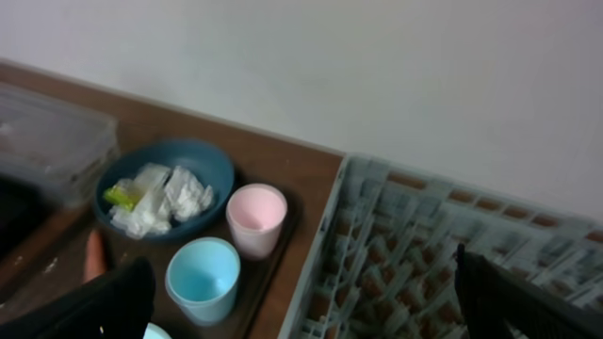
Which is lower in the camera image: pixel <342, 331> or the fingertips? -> pixel <342, 331>
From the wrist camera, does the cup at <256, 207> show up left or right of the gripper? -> left
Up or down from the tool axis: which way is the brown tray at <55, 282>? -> down
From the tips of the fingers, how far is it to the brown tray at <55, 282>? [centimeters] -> 44.3
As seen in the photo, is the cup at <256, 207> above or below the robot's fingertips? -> above
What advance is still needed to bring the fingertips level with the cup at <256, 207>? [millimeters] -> 296
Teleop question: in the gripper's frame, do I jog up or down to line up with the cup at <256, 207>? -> down
